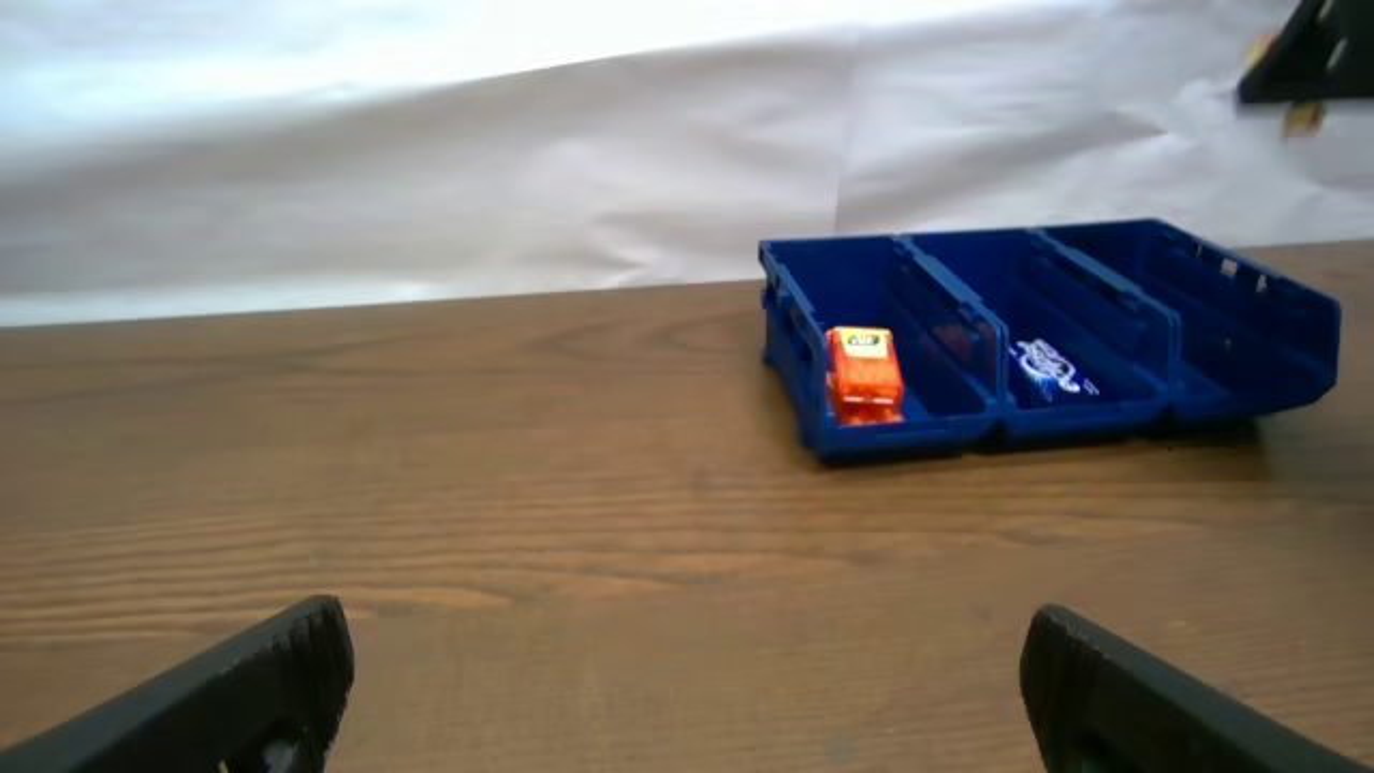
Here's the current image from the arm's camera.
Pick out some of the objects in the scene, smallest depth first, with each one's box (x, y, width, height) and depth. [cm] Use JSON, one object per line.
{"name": "orange snack package", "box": [827, 326, 77, 99], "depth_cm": 40.3}
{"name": "blue plastic bin", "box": [1043, 219, 297, 202], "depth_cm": 42.6}
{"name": "blue and white package", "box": [1009, 339, 92, 65], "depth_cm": 42.9}
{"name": "blue plastic bin", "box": [760, 236, 238, 224], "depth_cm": 50.0}

